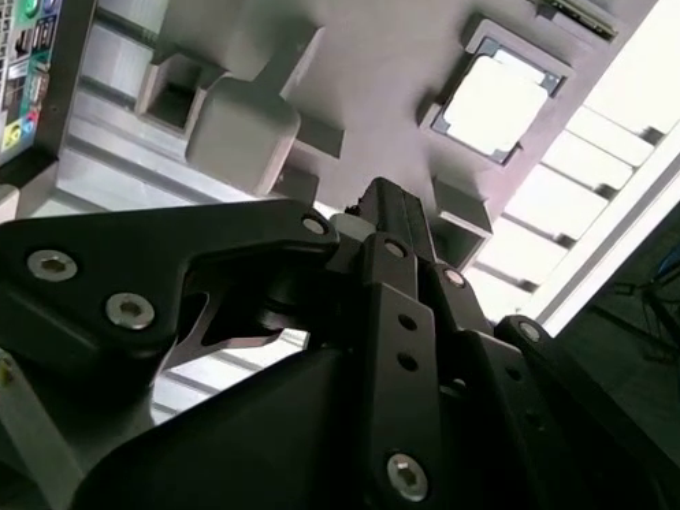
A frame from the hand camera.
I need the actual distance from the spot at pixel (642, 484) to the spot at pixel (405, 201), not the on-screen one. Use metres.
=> It's about 0.096 m.
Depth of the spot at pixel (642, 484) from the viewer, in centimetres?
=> 8.8 cm or so.
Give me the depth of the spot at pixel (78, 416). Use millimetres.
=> I'd estimate 71 mm.
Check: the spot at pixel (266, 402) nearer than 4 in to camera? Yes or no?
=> Yes
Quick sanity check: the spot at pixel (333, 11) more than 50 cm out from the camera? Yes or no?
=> No
